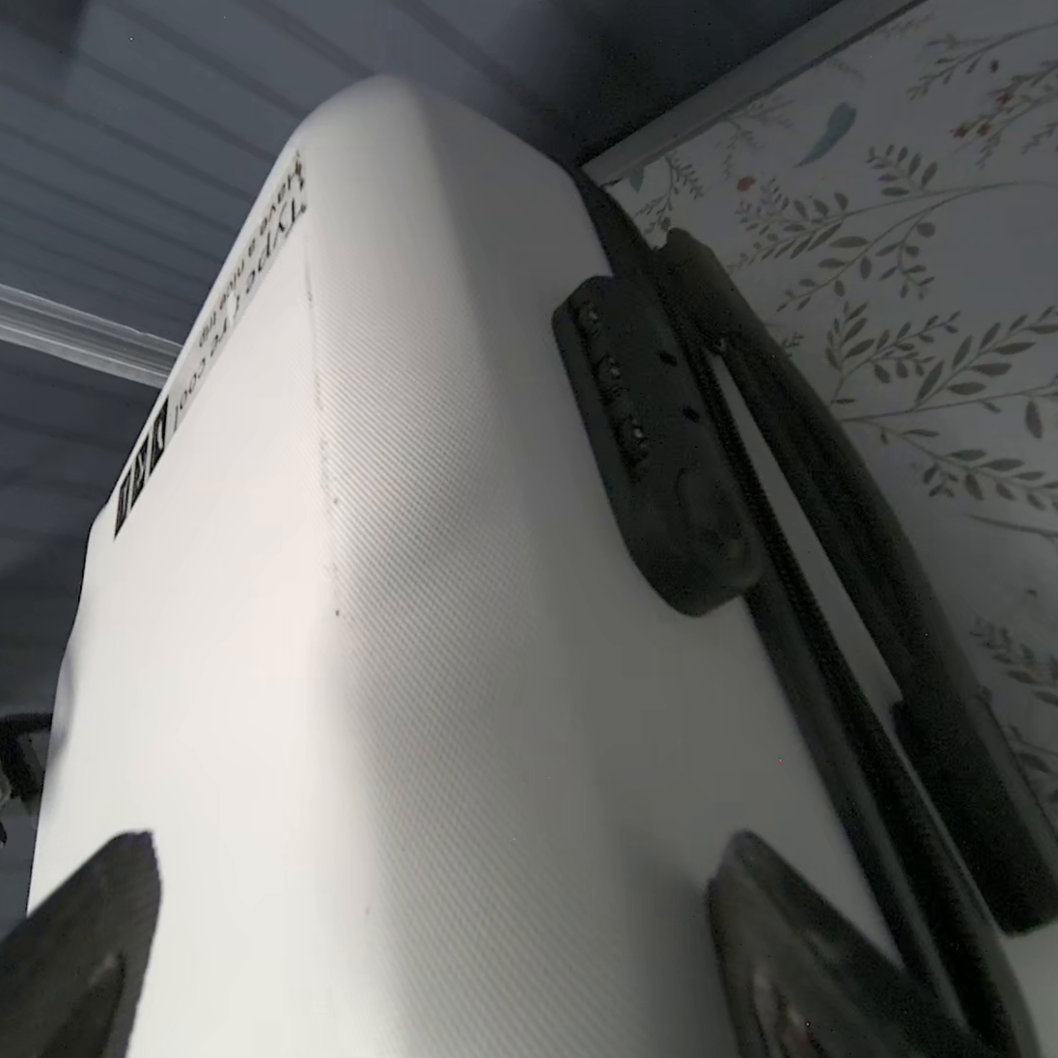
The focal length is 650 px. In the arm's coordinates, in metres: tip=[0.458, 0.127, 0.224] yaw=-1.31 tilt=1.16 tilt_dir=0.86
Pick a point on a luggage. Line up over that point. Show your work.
Luggage: pixel (515, 577)
Going straight down, the gripper lands at: (457, 869)
Error right in the picture ≈ 0.008 m
Error up in the picture ≈ 0.041 m
Picture right, in the arm's axes = (cos(yaw), sin(yaw)) = (cos(-1.31), sin(-1.31)) = (0.258, -0.966)
Picture up, in the arm's axes = (-sin(yaw), cos(yaw)) = (0.966, 0.258)
Move = error right × picture right + error up × picture up = 0.008 × (0.258, -0.966) + 0.041 × (0.966, 0.258) = (0.042, 0.003) m
Target = tip + move = (0.458, 0.127) + (0.042, 0.003) = (0.500, 0.130) m
Length of the move = √(0.042² + 0.003²) = 0.042 m
Lined up to begin with (within 0.02 m)? 0.042 ≥ 0.02, so no
